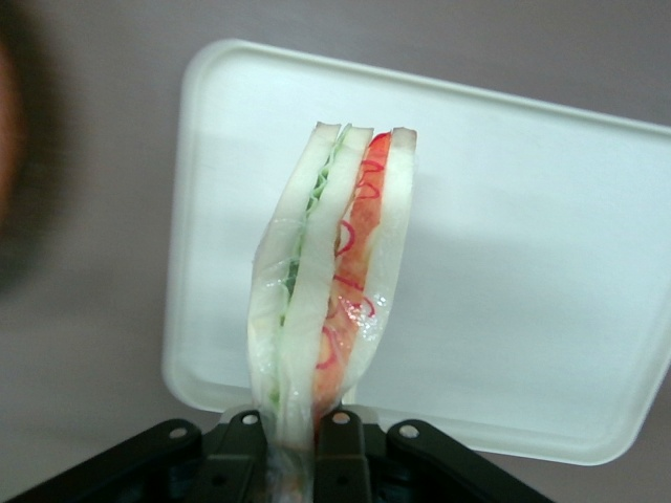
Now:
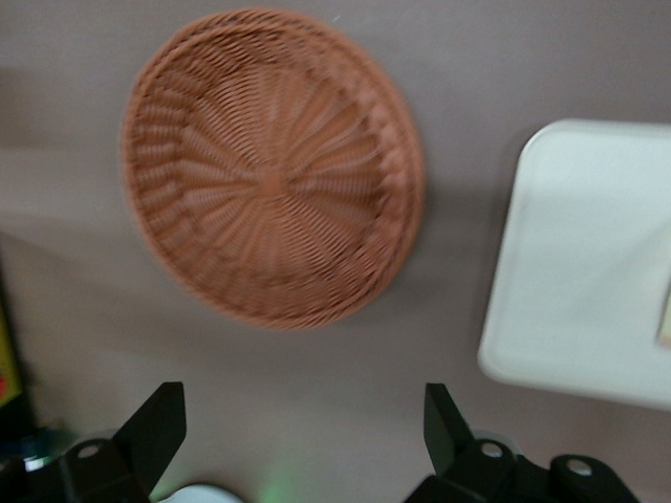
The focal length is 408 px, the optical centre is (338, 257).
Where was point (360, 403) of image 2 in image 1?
[17, 454]
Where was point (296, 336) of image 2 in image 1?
out of view
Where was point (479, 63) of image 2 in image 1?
out of view
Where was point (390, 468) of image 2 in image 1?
out of view
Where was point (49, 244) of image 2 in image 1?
out of view
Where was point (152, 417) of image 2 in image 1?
on the gripper
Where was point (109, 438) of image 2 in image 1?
on the gripper
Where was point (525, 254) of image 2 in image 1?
[221, 237]
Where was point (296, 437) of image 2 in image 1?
out of view
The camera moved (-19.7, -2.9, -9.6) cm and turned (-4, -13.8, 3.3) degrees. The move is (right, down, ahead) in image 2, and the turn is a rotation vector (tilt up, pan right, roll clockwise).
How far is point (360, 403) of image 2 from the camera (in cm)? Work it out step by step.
In image 1: (17, 454)
Lens distortion: small
With the camera's turn undone = (17, 454) rotated by (4, 13.8, -3.3) degrees = (168, 409)
Parallax in x = 168 − 360 = -192 px
Pixels from centre = 168 − 338 = -170 px
Depth = (focal length × move right − pixels from centre × move ahead) / parallax = (408 × (-19.7) − (-170) × (-9.6)) / (-192) = (-8037.6 − 1632) / (-192) = -9669.6 / (-192) = 50.4 cm
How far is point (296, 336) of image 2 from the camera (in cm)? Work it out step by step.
In image 1: out of view, so can't triangulate
Depth by eye ≈ 48.8 cm
